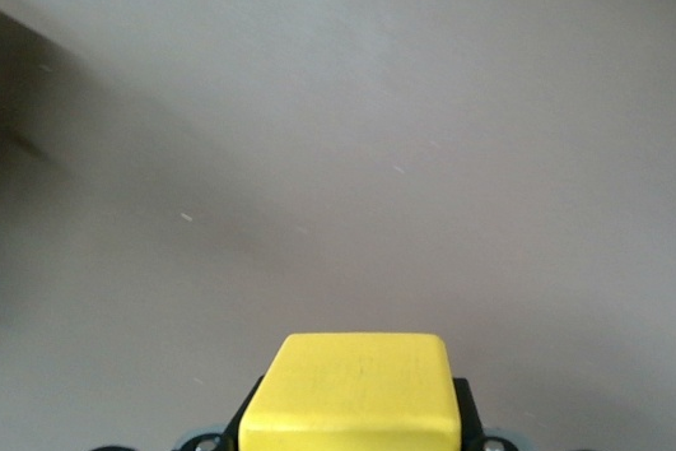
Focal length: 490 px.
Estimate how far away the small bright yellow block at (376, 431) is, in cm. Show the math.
Physical span ≈ 5.0 cm
Edges: (239, 431), (460, 431)
Apparent span = 460 − 239 = 221 px
Distance = focal length × physical span / apparent span = 490 × 5.0 / 221 = 11.1 cm
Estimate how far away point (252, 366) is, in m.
0.428
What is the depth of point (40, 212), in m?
0.449
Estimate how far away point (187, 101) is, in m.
0.414
